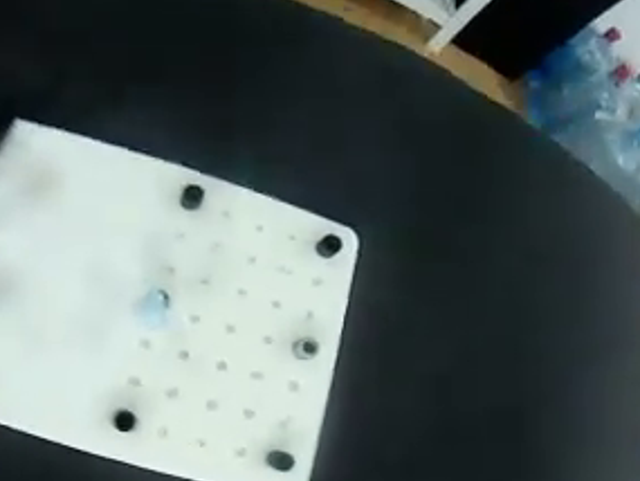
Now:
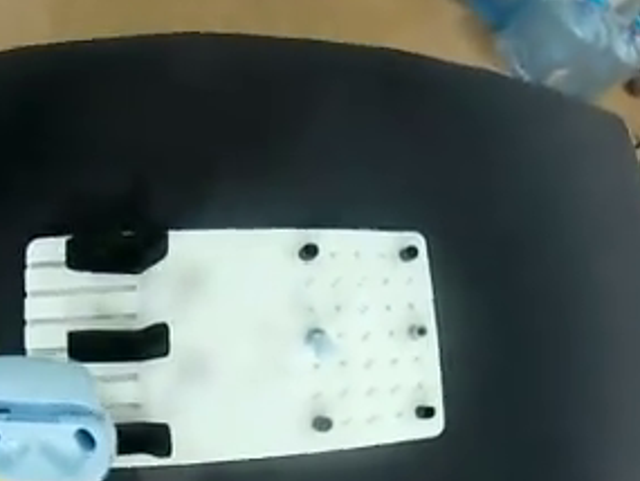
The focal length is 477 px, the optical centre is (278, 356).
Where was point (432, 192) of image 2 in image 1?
[394, 198]
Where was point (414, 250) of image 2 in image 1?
[336, 244]
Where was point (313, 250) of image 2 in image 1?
[197, 196]
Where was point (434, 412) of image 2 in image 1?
[294, 465]
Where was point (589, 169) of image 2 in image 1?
[597, 253]
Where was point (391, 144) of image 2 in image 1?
[359, 128]
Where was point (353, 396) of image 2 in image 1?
[184, 402]
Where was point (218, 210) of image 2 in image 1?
[119, 128]
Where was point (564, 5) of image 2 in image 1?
[615, 131]
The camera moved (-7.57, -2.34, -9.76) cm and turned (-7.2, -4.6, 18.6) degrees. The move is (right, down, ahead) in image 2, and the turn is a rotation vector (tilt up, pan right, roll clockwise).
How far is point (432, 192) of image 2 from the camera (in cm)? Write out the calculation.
In image 1: (394, 198)
Lens distortion: too large to triangulate
Depth by eye ≈ 36.6 cm
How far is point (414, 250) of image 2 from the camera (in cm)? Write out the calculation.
In image 1: (336, 244)
Lens distortion: small
With the camera's turn undone = (336, 244) rotated by (7.2, 4.6, -18.6) degrees = (327, 158)
Parallax in y = 158 - 250 = -92 px
Pixels from centre = 158 - 356 = -198 px
Depth = (focal length * move down - pixels from centre * move ahead) / parallax = (477 * (-2.34) - (-198) * (-9.76)) / (-92) = (-1116.18 - 1932.48) / (-92) = -3048.66 / (-92) = 33.1 cm
